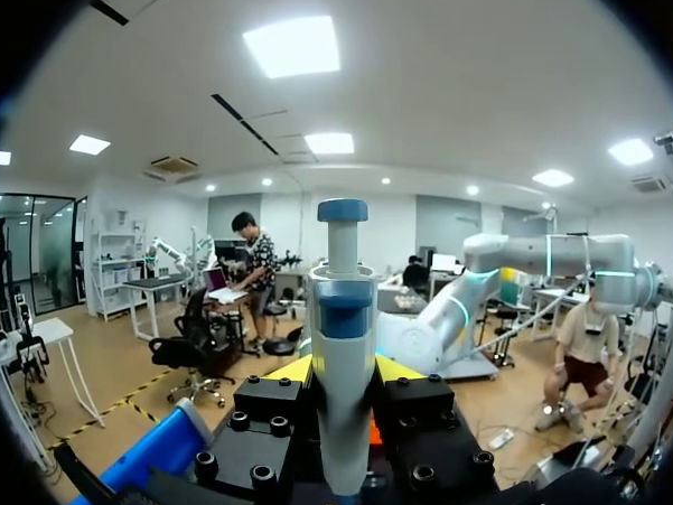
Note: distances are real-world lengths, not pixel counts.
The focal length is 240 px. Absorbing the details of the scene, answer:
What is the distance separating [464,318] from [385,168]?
3.587 meters

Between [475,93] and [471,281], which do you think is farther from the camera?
[475,93]

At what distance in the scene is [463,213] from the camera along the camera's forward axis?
515.0 cm

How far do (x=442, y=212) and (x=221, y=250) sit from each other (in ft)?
18.262

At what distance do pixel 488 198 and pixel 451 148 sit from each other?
2742 millimetres

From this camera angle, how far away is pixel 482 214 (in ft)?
16.659

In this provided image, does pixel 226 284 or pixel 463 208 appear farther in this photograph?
pixel 463 208

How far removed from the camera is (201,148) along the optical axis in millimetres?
2755

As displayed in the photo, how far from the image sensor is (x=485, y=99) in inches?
58.96

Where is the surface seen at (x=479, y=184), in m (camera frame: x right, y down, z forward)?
(2.653, -1.321, 3.736)

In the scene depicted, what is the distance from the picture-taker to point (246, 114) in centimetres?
211.3

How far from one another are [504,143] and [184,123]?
3.794m

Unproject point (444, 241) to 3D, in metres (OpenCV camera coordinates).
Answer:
(2.531, -0.291, 5.219)

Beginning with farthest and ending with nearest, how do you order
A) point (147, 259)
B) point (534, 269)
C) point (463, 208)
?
point (463, 208) > point (147, 259) > point (534, 269)

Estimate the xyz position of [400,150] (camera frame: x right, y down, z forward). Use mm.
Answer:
(908, -1485, 3134)

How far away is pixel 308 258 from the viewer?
546.7cm

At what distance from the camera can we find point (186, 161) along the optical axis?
312.8 cm

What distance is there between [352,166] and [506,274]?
3.390 m

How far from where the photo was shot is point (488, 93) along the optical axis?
4.588 feet

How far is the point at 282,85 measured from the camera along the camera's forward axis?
1.668 metres

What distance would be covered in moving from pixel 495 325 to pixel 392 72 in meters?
4.097

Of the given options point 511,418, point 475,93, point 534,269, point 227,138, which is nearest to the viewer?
point 534,269

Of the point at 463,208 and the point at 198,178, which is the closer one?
the point at 198,178
